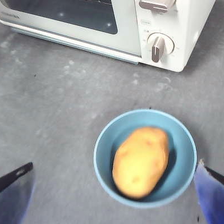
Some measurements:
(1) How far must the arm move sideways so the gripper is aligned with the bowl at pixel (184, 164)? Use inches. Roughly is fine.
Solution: 3 in to the right.
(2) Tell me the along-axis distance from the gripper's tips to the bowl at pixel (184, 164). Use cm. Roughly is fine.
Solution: 16 cm.
